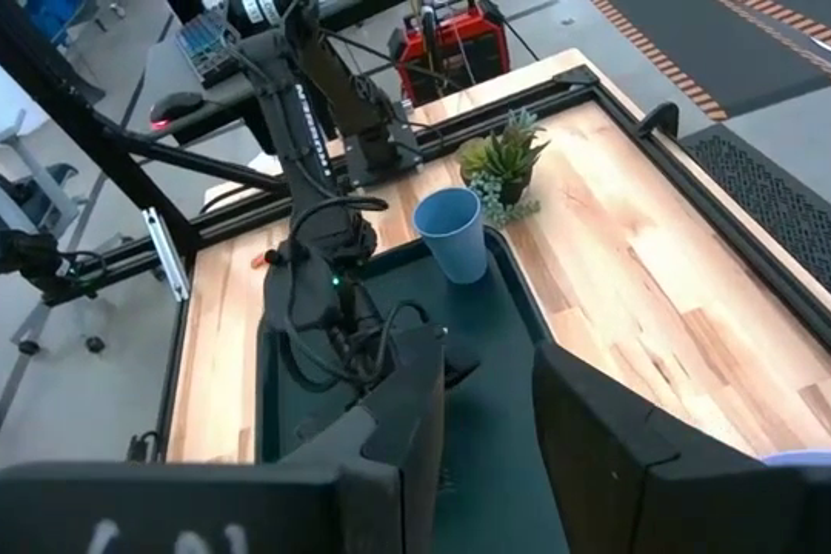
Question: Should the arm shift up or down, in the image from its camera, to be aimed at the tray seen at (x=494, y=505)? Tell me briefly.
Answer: Needs to go down.

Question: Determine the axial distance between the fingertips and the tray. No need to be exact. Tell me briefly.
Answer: That'd be 27 cm.

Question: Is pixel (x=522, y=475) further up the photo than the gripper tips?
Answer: No.

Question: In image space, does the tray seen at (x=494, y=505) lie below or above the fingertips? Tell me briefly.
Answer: The tray seen at (x=494, y=505) appears below the fingertips in the 2D image.

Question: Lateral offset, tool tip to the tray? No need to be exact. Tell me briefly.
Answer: 4 cm to the right, more or less.

